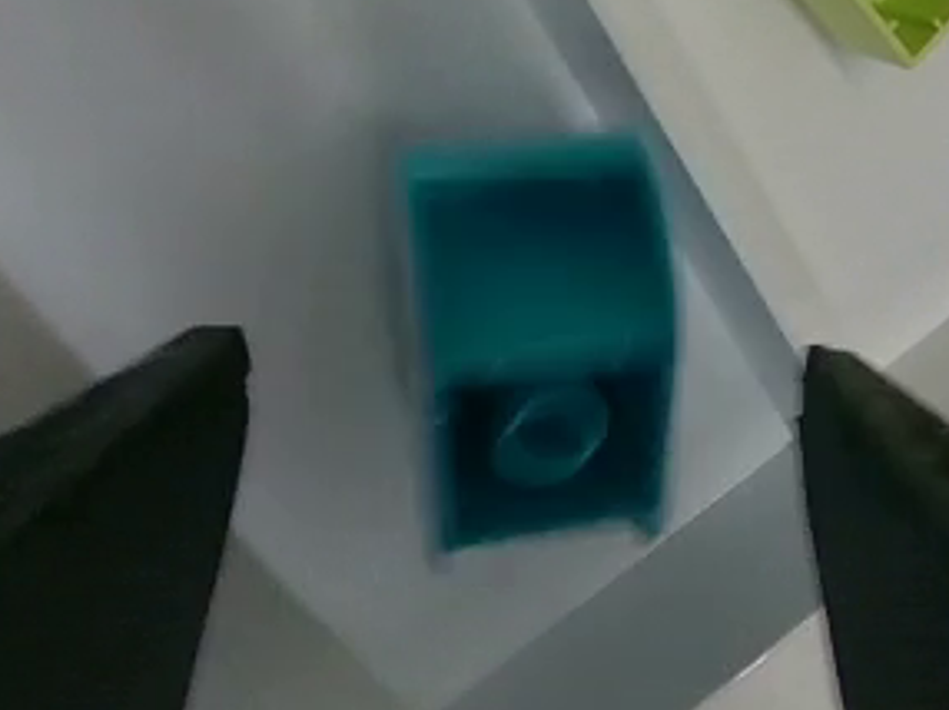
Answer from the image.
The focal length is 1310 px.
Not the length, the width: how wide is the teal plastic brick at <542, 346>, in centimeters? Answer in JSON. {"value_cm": 3.2}
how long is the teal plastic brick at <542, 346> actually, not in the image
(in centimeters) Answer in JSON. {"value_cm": 5.4}
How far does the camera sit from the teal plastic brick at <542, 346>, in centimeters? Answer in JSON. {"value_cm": 16.3}
